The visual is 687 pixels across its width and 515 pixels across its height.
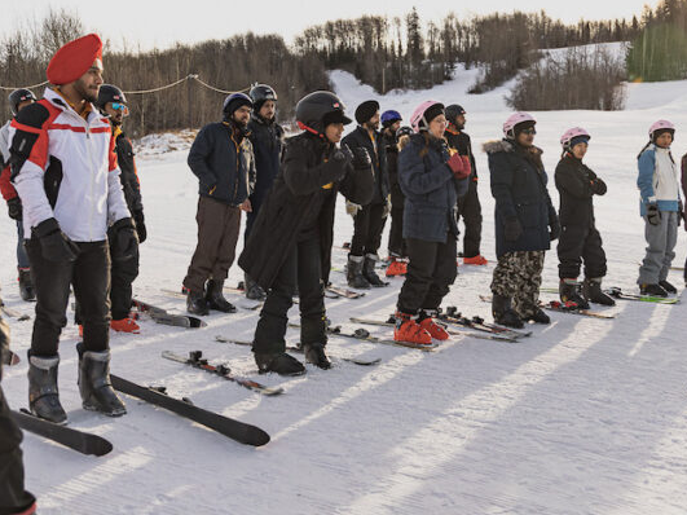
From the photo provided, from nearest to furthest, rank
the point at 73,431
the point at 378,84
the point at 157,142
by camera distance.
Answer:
the point at 73,431 < the point at 157,142 < the point at 378,84

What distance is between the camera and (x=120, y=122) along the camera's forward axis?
5.61 m

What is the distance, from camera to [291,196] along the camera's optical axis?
211 inches

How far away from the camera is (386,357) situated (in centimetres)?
599

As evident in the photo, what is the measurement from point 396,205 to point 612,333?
12.0ft

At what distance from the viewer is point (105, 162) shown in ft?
14.5

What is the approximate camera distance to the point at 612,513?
10.7 ft

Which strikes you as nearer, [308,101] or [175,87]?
[308,101]

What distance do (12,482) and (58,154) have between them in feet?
7.35

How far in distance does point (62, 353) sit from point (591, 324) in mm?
4754

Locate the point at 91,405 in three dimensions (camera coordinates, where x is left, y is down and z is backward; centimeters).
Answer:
(157, 92, -469)

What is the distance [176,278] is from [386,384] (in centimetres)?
484

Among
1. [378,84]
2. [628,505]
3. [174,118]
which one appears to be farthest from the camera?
[378,84]

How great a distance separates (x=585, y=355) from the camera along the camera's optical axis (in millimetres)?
5985

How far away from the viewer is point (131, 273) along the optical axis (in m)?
4.98

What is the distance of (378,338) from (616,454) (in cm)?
286

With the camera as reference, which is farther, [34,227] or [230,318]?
[230,318]

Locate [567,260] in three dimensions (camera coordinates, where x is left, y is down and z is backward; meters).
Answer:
(-2.32, 0.03, -7.66)

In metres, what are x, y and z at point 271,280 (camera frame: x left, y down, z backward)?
(0.52, 0.16, -5.40)

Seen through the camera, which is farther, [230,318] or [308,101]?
[230,318]

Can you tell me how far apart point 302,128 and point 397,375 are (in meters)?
1.93

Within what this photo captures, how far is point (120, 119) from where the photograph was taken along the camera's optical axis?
18.5ft

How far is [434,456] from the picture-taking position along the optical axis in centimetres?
395
